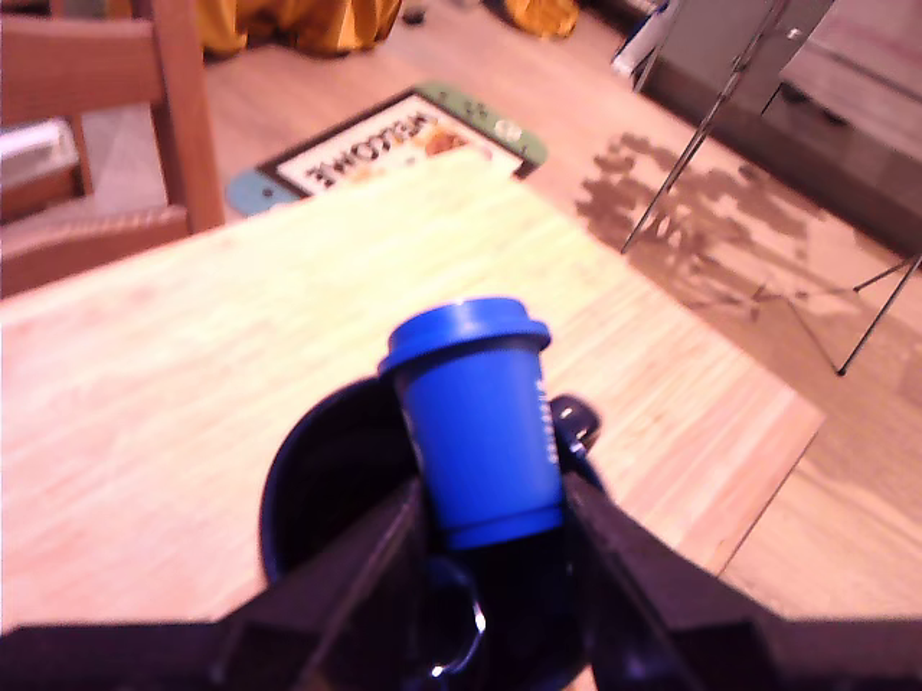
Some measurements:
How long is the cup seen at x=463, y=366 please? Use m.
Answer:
~0.04 m.
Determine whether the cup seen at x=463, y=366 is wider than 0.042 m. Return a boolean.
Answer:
False
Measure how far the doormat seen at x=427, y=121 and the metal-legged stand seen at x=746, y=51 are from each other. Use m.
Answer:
~0.80 m.
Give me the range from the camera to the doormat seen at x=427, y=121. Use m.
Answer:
~1.77 m.
